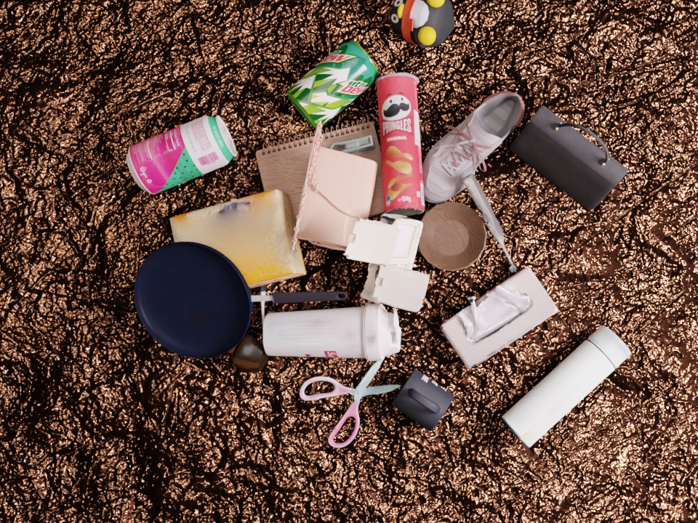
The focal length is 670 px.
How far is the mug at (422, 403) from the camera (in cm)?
107.5
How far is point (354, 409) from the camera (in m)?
1.119
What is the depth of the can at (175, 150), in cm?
113.0
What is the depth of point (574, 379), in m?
1.054
